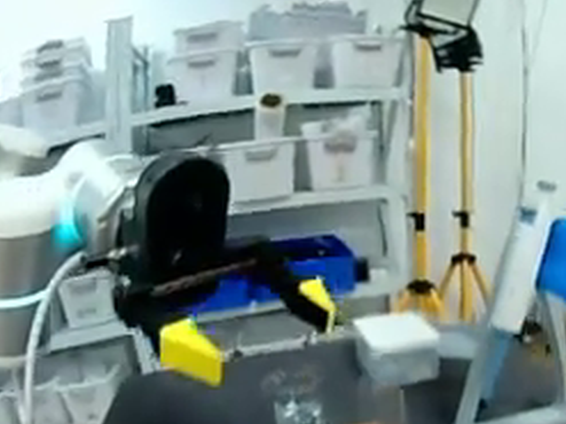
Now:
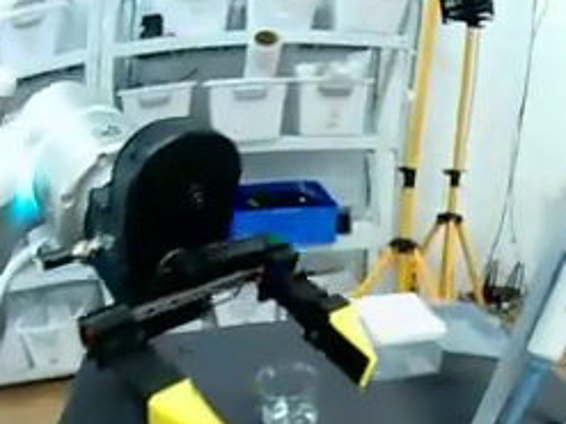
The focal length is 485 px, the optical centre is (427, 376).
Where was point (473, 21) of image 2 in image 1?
[464, 66]
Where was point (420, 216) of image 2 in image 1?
[434, 258]
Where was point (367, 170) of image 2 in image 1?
[381, 220]
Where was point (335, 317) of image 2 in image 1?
[304, 286]
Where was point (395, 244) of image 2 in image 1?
[412, 286]
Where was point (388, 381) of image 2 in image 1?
[393, 388]
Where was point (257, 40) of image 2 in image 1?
[263, 102]
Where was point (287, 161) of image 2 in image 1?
[303, 217]
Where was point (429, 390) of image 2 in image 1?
[432, 394]
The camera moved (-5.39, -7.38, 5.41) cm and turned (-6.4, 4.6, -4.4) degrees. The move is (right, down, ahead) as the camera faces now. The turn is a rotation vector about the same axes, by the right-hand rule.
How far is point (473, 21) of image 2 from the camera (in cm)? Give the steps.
In image 1: (464, 66)
Lens distortion: too large to triangulate
Depth by eye ≈ 161.4 cm
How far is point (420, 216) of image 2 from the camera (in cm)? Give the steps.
In image 1: (434, 258)
Lens distortion: too large to triangulate
Depth by eye ≈ 247.4 cm
